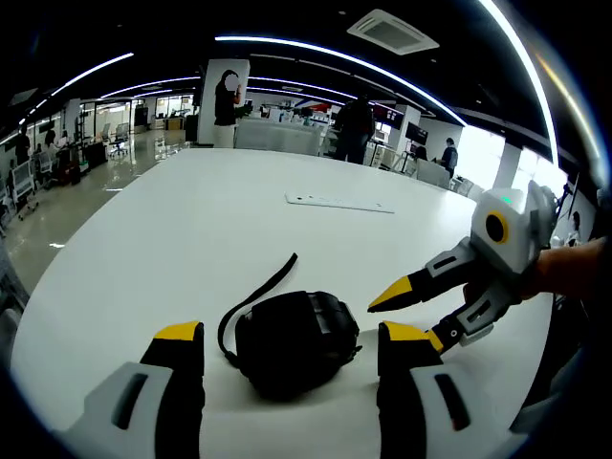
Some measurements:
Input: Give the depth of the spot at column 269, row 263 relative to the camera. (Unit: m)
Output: Depth: 0.263 meters.
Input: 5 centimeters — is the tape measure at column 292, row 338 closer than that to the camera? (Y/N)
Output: N
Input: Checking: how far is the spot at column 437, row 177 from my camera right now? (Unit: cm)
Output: Approximately 133.5 centimeters.
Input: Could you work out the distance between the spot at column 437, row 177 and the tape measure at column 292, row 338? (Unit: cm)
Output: My estimate is 176.5 centimeters.
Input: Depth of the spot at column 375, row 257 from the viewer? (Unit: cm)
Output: Somewhere near 31.5 centimeters.
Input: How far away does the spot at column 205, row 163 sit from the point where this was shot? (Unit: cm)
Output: Close to 62.5 centimeters.
